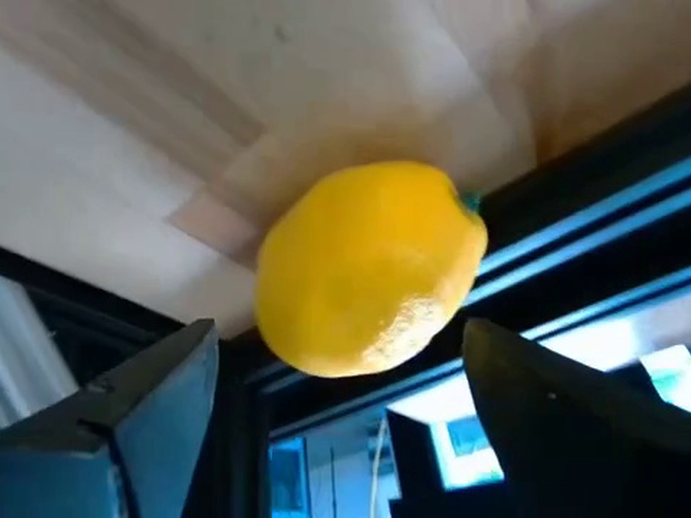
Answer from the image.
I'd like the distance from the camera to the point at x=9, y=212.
0.131 m
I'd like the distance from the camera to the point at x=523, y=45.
0.109 m
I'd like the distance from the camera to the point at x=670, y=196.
0.130 m
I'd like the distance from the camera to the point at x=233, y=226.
0.148 m
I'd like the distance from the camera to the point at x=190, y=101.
0.110 m
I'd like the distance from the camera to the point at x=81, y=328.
0.158 m
